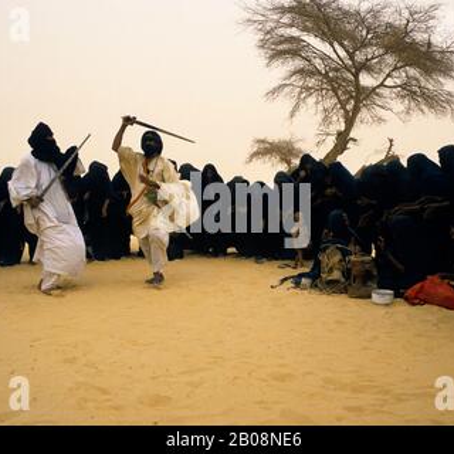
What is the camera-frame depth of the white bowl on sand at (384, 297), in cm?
681.2
